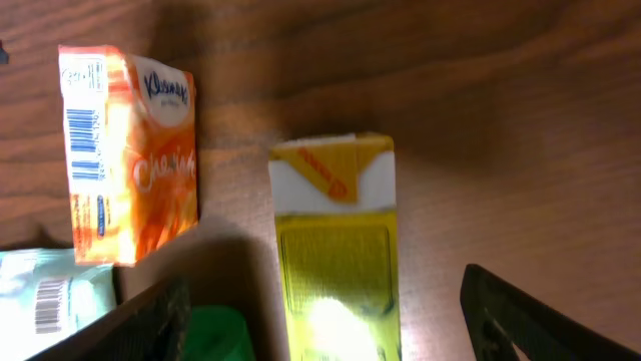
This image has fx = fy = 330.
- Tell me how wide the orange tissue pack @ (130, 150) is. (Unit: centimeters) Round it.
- I'd say 5 cm.
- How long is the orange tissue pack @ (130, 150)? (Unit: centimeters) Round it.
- Maybe 7 cm.
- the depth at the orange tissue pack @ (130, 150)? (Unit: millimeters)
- Approximately 109 mm.
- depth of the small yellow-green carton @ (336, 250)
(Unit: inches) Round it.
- Maybe 4 in.
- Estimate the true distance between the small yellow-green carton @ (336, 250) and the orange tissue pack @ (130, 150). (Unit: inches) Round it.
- Around 3 in, point to point.
